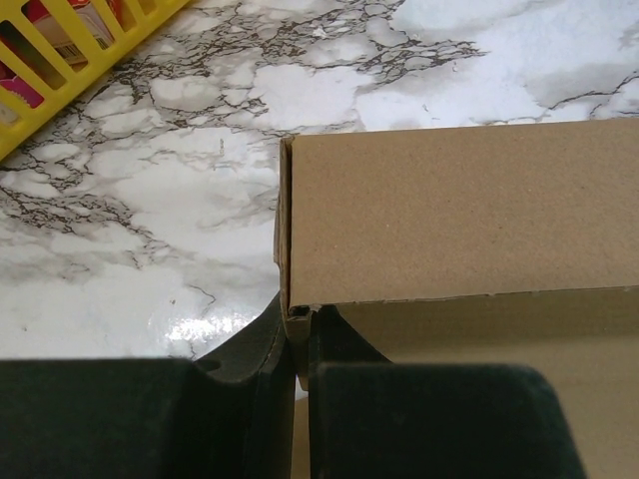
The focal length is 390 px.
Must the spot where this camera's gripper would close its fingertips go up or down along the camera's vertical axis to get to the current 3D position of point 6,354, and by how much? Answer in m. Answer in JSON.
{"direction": "down", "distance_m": 0.033}

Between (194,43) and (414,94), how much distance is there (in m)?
0.130

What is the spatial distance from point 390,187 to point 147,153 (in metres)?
0.163

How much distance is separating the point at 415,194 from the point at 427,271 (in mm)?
20

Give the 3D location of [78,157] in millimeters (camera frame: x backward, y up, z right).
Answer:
(-209, 47, -131)

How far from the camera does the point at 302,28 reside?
224mm

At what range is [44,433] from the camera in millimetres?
30

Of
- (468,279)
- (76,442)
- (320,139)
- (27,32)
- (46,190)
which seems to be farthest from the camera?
(46,190)

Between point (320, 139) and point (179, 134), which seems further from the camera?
point (179, 134)

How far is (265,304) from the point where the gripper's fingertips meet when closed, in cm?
3.9

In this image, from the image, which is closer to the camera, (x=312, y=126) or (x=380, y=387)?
(x=380, y=387)

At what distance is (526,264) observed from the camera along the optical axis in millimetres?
78

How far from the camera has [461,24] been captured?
0.218 meters

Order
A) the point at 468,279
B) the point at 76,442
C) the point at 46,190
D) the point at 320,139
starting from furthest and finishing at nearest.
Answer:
the point at 46,190 → the point at 320,139 → the point at 468,279 → the point at 76,442

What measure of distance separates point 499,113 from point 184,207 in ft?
0.556

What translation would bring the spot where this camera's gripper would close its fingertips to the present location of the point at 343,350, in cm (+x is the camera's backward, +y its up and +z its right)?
(6.5, -0.4, 1.1)

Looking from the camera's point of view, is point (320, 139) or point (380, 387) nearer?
point (380, 387)

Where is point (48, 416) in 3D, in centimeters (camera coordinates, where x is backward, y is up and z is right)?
(-3.1, -1.4, -2.2)

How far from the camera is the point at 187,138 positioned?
0.208m

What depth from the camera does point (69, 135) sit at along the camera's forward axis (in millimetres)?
213

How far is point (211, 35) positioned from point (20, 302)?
17.5 centimetres

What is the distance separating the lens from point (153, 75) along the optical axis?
220 millimetres

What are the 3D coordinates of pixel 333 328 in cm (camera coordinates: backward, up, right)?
(-9.8, -2.1, 0.3)

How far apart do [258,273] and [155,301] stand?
51 mm

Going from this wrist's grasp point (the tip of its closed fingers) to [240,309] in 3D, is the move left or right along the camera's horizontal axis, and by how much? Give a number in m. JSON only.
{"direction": "left", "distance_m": 0.032}

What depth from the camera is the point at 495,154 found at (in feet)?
0.310

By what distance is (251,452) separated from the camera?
65 millimetres
